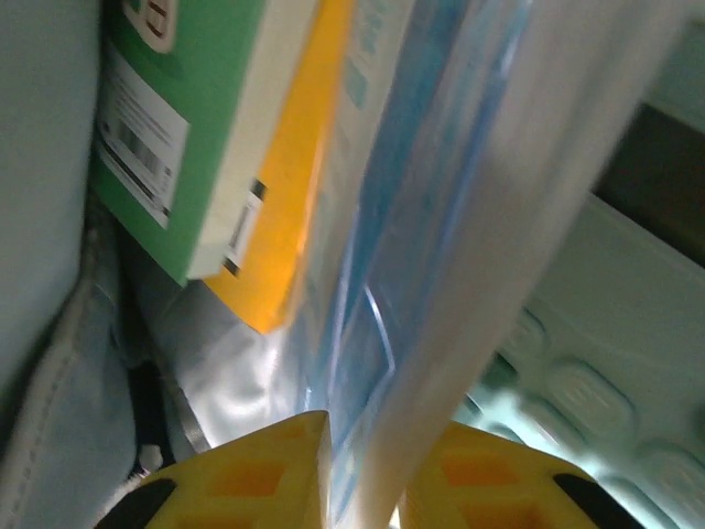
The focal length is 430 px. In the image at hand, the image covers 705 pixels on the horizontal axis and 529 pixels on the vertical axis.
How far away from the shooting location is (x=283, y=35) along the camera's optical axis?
10.5cm

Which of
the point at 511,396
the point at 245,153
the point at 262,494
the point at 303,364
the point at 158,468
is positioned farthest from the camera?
the point at 158,468

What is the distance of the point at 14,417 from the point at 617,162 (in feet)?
0.61

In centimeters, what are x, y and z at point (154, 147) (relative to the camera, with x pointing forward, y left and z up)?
(13.6, 6.4, 3.7)

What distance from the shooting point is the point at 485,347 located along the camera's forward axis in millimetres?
89

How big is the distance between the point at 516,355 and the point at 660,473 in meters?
0.03

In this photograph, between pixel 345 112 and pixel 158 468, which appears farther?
pixel 158 468

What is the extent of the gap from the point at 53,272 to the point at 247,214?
0.08 meters

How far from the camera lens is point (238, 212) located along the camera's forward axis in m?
0.14

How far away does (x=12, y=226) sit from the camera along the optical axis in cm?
12.4

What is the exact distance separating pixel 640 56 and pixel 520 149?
22mm

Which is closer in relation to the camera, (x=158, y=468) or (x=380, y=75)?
(x=380, y=75)

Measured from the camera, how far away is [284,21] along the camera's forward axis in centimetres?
10.3

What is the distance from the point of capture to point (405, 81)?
0.303 ft

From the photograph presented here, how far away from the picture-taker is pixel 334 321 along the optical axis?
4.91 inches

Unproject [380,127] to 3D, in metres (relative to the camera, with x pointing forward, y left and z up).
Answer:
(0.101, -0.006, 0.032)

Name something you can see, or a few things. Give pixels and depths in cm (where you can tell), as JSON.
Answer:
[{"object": "green book", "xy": [166, 122], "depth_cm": 12.9}, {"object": "clear sleeve", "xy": [441, 220]}]

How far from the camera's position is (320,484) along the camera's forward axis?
73 millimetres
